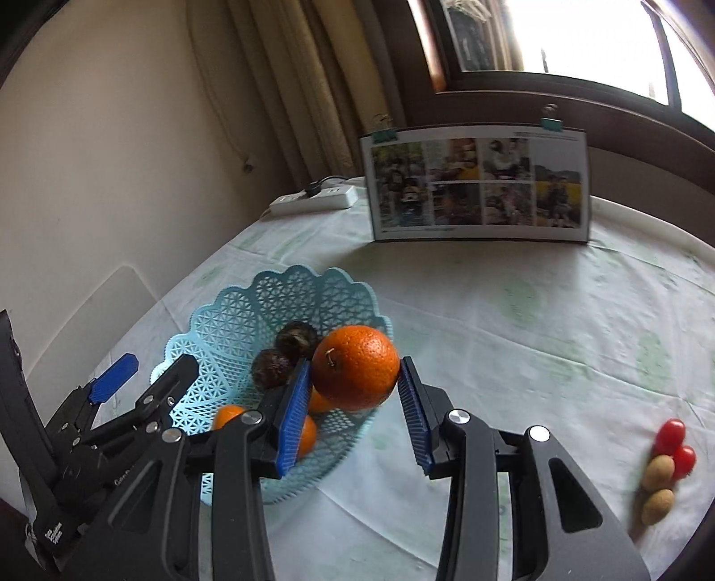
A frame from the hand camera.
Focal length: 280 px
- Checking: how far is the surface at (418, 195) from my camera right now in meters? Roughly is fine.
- 0.32 m
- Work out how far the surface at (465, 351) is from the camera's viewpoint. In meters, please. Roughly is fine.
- 0.21 m
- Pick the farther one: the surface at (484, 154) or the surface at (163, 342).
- The surface at (163, 342)
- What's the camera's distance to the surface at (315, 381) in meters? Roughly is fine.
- 0.11 m
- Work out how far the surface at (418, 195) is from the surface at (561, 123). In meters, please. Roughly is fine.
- 0.21 m
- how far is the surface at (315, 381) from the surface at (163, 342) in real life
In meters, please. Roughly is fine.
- 0.34 m
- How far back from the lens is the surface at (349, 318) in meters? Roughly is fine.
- 0.23 m
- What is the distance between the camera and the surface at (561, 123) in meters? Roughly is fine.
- 0.21 m
